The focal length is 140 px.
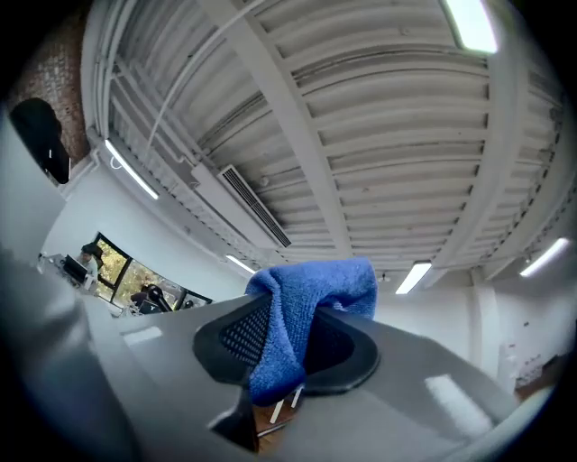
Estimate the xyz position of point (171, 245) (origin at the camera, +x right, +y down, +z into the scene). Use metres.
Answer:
(-2.754, 0.437, 2.567)

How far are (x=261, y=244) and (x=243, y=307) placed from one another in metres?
2.240

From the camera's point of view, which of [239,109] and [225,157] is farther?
[225,157]

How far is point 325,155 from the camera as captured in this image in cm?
106.0

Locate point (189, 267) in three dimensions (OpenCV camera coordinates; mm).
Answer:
(-2518, 1016, 2894)

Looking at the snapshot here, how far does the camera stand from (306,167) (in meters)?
1.003

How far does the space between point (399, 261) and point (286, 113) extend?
9.056 feet

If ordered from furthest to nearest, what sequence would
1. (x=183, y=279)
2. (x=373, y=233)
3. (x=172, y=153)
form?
(x=183, y=279), (x=373, y=233), (x=172, y=153)

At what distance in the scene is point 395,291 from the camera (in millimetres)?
2311

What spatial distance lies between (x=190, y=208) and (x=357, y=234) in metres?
3.334

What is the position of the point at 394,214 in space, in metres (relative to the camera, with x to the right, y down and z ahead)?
(1.218, -0.150, 1.359)

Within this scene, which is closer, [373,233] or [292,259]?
[373,233]

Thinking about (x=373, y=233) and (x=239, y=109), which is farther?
(x=373, y=233)

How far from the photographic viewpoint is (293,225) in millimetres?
2090

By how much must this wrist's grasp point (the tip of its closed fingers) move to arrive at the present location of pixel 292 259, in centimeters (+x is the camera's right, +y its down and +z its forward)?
(6.7, 71.8, 308.5)

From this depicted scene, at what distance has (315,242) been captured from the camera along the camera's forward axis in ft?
7.581

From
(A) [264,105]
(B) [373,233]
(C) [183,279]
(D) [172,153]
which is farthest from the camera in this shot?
(C) [183,279]

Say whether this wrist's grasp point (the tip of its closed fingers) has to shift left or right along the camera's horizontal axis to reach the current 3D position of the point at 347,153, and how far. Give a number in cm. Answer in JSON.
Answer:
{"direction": "right", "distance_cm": 49.9}

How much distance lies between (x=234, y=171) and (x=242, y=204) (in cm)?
43.5

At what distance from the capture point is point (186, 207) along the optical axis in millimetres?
2684

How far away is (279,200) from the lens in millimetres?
1745

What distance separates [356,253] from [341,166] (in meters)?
1.623

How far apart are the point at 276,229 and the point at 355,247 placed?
132.1 centimetres

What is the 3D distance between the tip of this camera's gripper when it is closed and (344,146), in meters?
1.231

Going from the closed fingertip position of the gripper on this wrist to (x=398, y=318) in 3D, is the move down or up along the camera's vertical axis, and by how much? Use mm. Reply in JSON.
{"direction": "down", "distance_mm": 1776}

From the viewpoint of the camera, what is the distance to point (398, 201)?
121.3 cm

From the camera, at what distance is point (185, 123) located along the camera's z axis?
1.073m
